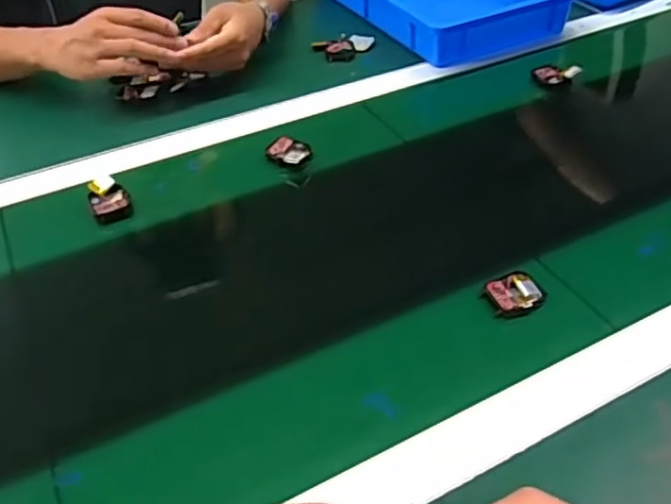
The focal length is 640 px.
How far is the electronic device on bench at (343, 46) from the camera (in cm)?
87.3
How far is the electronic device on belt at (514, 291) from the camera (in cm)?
52.0
